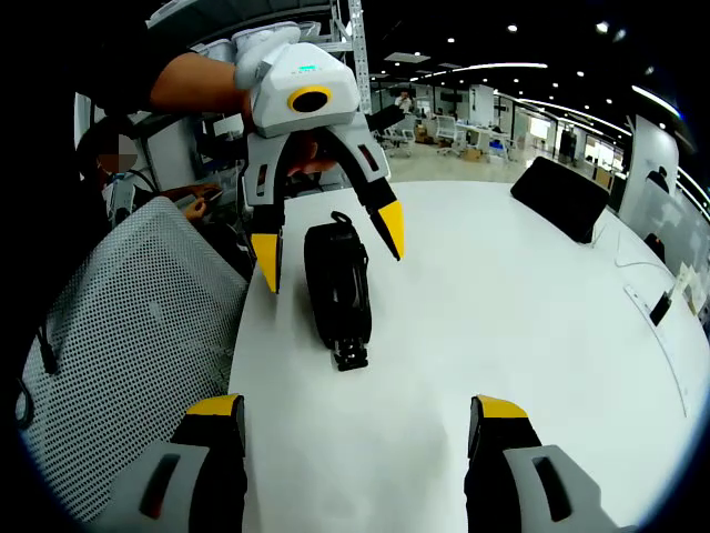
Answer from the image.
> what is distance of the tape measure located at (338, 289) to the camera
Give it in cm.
approximately 16.6cm
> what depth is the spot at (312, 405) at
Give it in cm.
approximately 15.5cm
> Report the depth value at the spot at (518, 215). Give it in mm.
approximately 372mm
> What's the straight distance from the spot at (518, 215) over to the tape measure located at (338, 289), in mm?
approximately 413mm
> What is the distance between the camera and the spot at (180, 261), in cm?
approximately 19.6cm
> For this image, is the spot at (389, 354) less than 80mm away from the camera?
no
